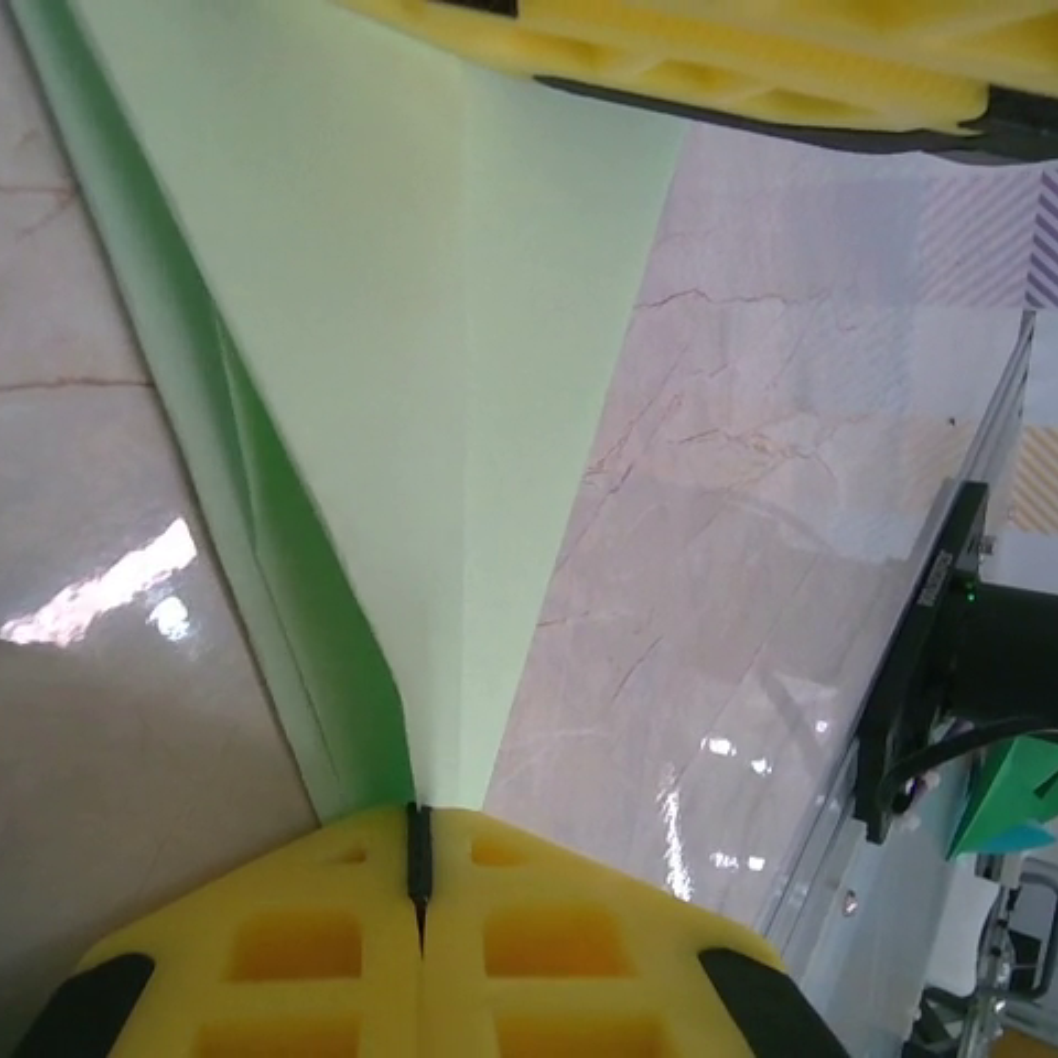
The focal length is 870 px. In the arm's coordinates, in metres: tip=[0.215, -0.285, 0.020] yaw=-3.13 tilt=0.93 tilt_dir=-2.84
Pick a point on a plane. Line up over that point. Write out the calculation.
Plane: at (430, 331)
Going straight down, the gripper lands at: (382, 841)
Error right in the picture ≈ 0.007 m
Error up in the picture ≈ 0.055 m
Picture right, in the arm's axes = (cos(yaw), sin(yaw)) = (cos(-3.13), sin(-3.13)) = (-1.000, -0.012)
Picture up, in the arm's axes = (-sin(yaw), cos(yaw)) = (0.012, -1.000)
Move = error right × picture right + error up × picture up = 0.007 × (-1.000, -0.012) + 0.055 × (0.012, -1.000) = (-0.006, -0.055) m
Target = tip + move = (0.215, -0.285) + (-0.006, -0.055) = (0.209, -0.340) m
Distance to move = √((-0.006)² + (-0.055)²) = 0.055 m
Lined up already (within 0.02 m)? 0.055 ≥ 0.02, so no
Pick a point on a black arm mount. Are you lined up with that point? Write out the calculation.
Black arm mount: at (981, 684)
Going straight down, the gripper lands at: (382, 841)
Error right in the picture ≈ 0.340 m
Error up in the picture ≈ -0.086 m (measured parallel to the ground, though from here the point appears above the landing spot)
Picture right, in the arm's axes = (cos(yaw), sin(yaw)) = (cos(-3.13), sin(-3.13)) = (-1.000, -0.012)
Picture up, in the arm's axes = (-sin(yaw), cos(yaw)) = (0.012, -1.000)
Move = error right × picture right + error up × picture up = 0.340 × (-1.000, -0.012) + (-0.086) × (0.012, -1.000) = (-0.341, 0.082) m
Target = tip + move = (0.215, -0.285) + (-0.341, 0.082) = (-0.126, -0.203) m
Distance to move = √((-0.341)² + 0.082²) = 0.351 m
Lined up (within 0.02 m)? 0.351 ≥ 0.02, so no
